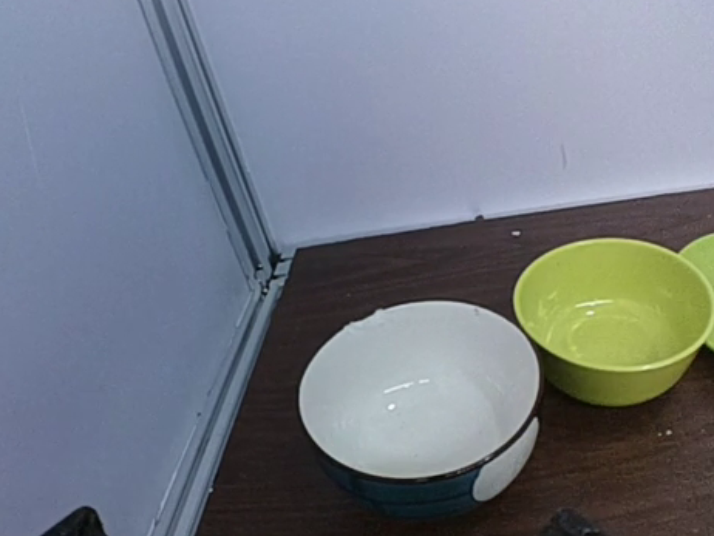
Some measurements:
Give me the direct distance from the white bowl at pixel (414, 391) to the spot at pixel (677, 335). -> 6.1in
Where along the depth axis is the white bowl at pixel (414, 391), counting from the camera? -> 10.7in
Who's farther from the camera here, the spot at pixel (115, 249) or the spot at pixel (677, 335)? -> the spot at pixel (115, 249)
